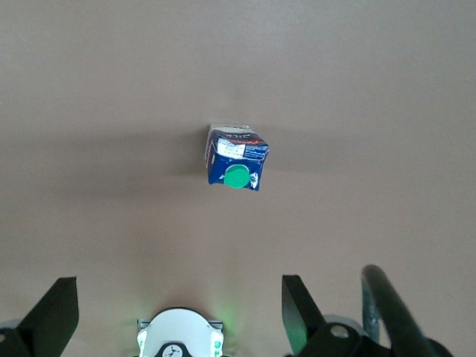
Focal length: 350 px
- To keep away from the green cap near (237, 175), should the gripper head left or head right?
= left
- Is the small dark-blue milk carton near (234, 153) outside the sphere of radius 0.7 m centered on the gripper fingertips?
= Nope.
